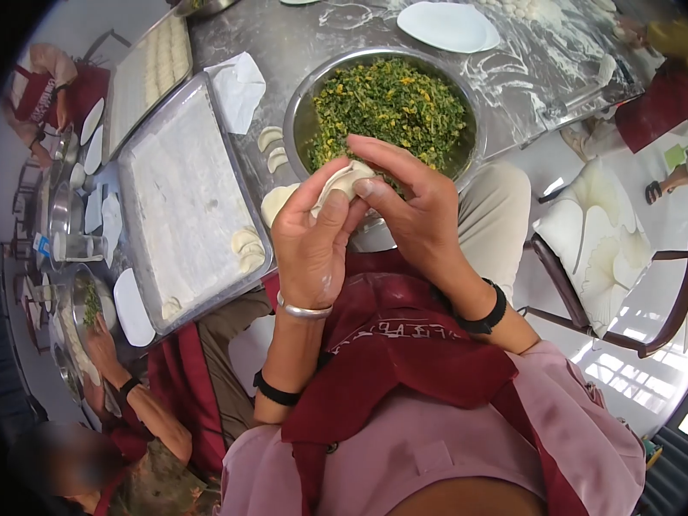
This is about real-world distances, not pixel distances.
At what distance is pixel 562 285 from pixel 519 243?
0.305 m

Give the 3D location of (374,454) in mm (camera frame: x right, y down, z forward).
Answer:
(19, 143, 154)

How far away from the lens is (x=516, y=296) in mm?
924

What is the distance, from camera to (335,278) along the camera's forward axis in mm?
254

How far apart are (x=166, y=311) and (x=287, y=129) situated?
433 mm

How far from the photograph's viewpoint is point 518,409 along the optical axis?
15.7 centimetres

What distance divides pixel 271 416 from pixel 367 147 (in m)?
0.302

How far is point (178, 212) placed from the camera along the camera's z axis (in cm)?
47.4

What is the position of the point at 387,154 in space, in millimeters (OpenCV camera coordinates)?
(34, -83, 200)

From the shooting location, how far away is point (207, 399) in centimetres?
53.0

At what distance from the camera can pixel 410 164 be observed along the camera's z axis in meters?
0.194

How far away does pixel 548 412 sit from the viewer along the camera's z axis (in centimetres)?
13.6

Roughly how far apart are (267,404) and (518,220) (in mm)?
464

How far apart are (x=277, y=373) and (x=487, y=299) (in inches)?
9.12

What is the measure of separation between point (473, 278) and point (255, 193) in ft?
1.227

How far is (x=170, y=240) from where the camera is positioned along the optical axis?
0.476 metres

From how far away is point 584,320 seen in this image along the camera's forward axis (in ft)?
1.667

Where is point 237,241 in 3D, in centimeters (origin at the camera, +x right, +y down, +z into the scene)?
(-18.0, -2.7, 42.4)

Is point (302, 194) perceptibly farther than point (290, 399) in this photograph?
No
